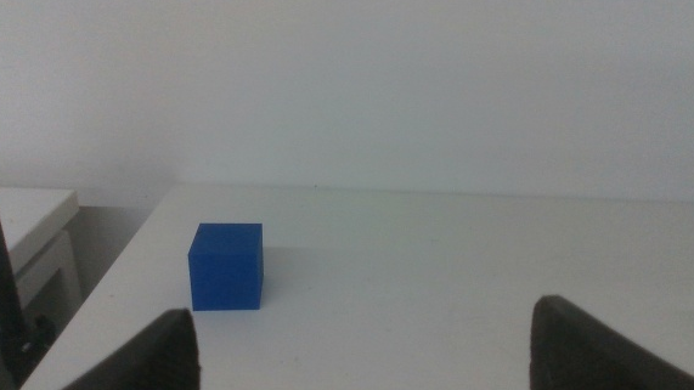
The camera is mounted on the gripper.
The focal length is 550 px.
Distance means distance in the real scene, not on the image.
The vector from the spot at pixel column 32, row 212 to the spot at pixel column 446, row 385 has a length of 48.1 cm.
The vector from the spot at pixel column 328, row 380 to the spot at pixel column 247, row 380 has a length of 5.5 cm.
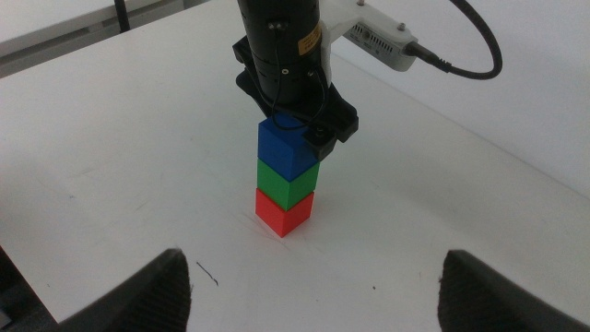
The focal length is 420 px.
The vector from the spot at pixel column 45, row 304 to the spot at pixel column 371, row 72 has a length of 60.8 cm.
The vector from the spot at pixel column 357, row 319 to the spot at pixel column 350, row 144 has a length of 27.3 cm.
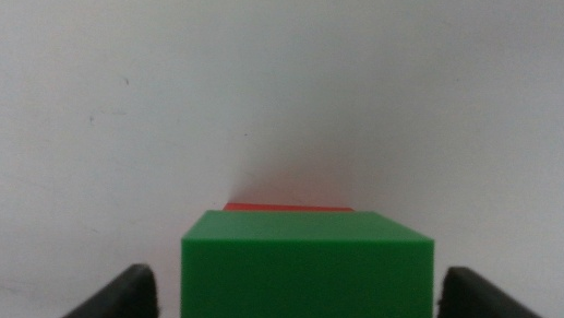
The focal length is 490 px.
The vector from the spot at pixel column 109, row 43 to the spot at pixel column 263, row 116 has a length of 6.4 cm.
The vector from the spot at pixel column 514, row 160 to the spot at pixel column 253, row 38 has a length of 11.1 cm.
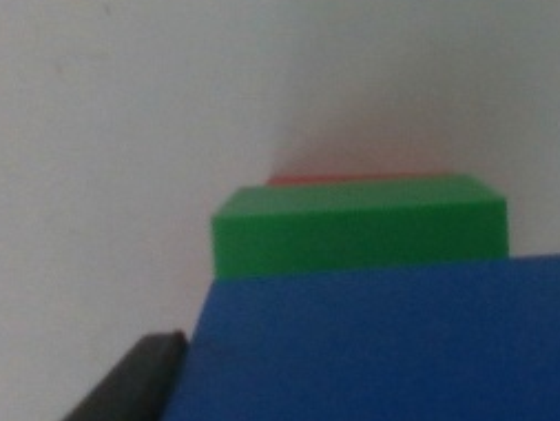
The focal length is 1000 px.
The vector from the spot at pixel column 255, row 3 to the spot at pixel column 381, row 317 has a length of 15.5 cm.
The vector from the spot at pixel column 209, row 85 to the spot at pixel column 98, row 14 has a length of 3.5 cm.
